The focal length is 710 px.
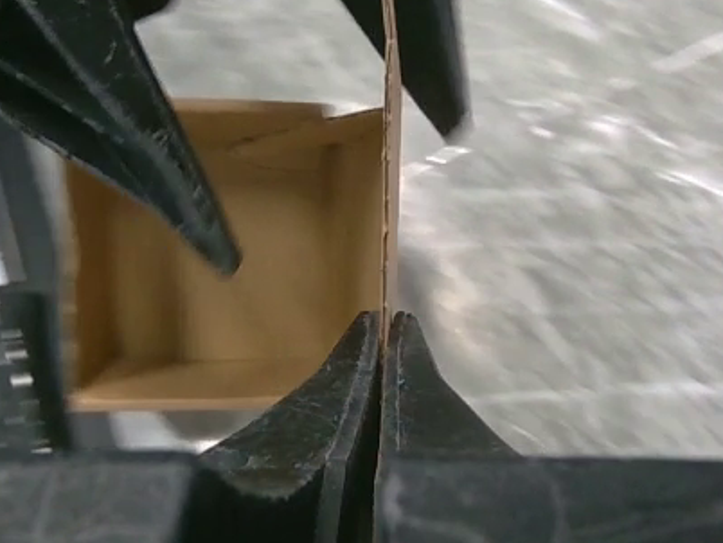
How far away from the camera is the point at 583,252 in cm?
35.0

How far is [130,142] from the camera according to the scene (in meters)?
0.164

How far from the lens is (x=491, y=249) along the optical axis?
0.355m

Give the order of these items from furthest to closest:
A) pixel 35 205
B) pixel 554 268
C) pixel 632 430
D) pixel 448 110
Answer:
pixel 35 205 → pixel 554 268 → pixel 632 430 → pixel 448 110

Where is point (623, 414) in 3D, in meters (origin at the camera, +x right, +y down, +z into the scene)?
(0.122, 0.067, 0.325)

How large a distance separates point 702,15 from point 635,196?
0.409 ft

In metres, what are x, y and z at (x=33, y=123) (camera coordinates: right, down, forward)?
(-0.084, -0.038, 0.186)

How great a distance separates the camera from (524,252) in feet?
1.157

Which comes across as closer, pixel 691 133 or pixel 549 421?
pixel 549 421

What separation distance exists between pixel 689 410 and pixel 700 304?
5.3cm

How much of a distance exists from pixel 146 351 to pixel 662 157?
27.5 centimetres

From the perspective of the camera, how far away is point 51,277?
372 millimetres

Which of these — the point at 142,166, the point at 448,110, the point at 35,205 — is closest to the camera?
the point at 142,166

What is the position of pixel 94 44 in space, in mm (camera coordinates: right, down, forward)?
(-55, -47, 147)

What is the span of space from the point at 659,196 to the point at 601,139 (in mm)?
43

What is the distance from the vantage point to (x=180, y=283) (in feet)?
1.067

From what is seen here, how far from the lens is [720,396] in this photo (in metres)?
0.323

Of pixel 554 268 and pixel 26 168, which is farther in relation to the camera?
pixel 26 168

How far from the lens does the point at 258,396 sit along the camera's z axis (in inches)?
11.10

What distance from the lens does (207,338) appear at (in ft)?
1.081

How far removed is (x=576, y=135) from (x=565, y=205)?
0.042 metres

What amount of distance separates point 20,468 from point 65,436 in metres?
0.340
